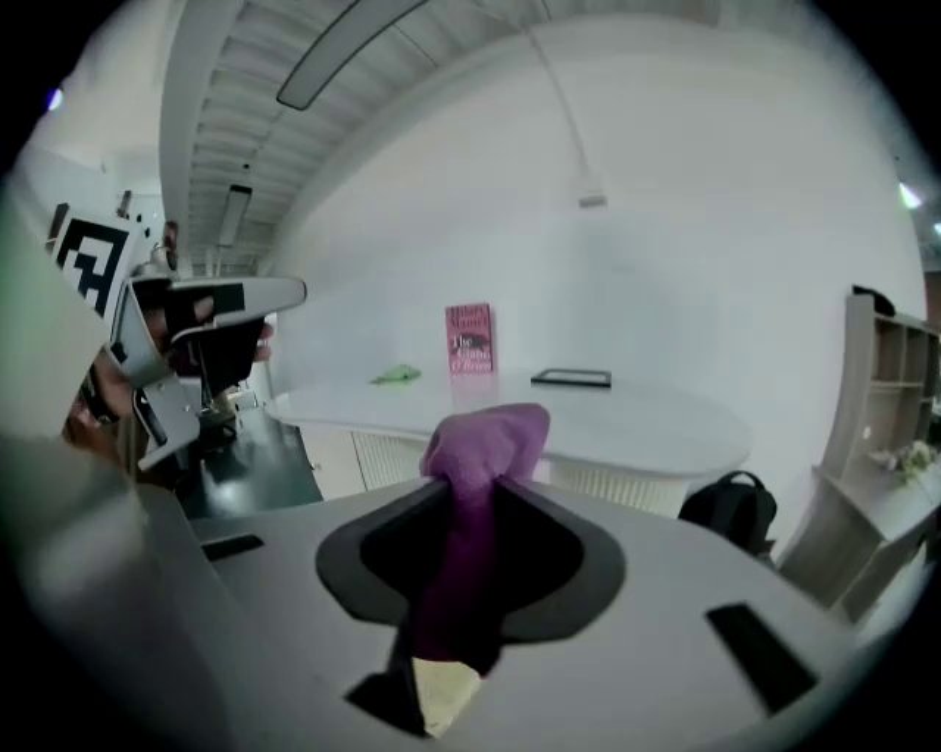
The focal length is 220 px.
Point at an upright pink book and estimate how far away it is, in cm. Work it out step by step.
Position in the image: (472, 340)
Endpoints: (448, 341), (493, 338)
Size in the image = sqrt((493 - 448)^2 + (341 - 338)^2) = 45 px
True size: about 16.3 cm
Distance = focal length * true size / size in the image = 220 * 16.3 / 45 = 79.7 cm
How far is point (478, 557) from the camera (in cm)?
9.4
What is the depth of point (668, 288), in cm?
49.8
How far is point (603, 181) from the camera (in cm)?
51.6
